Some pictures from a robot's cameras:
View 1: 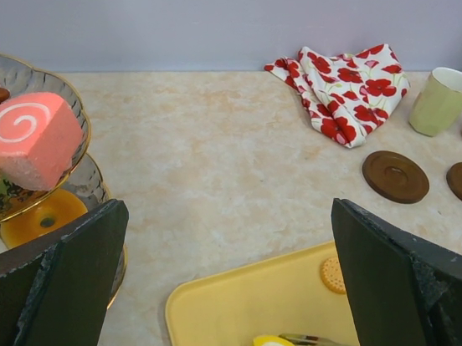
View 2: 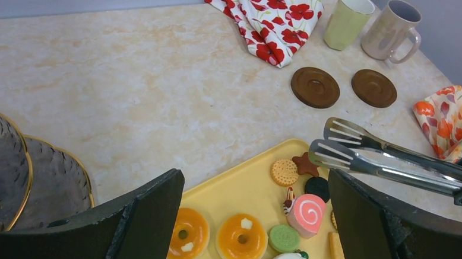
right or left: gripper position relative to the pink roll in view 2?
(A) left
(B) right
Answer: A
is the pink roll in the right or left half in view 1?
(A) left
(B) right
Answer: A
